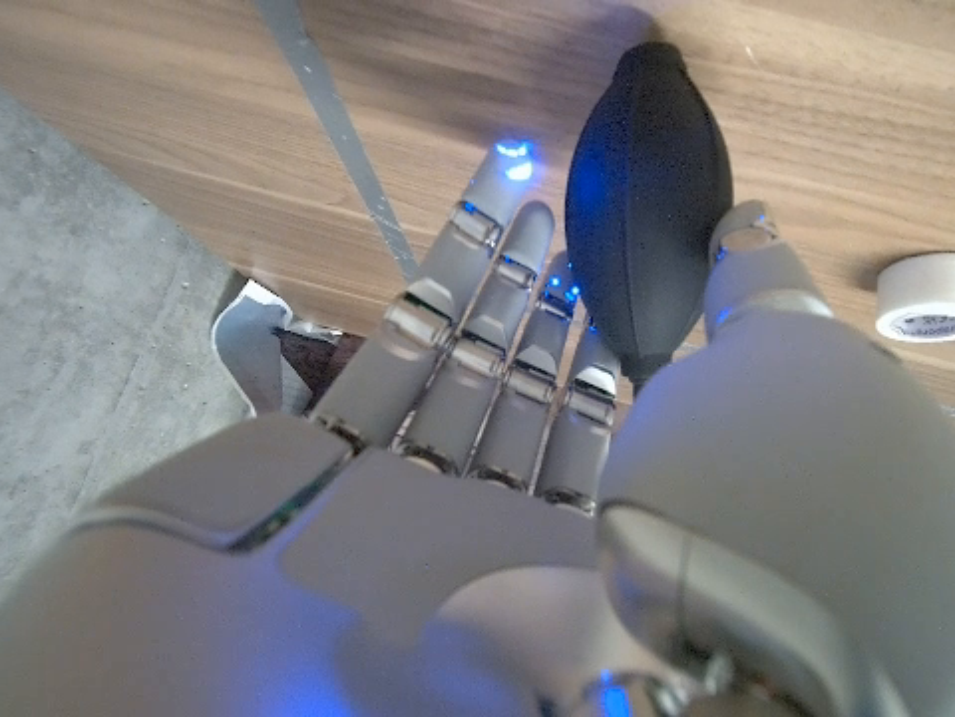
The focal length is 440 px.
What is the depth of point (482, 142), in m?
0.206
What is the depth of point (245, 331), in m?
0.541
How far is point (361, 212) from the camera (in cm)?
29.6
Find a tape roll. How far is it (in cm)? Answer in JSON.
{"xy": [934, 287], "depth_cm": 19.5}
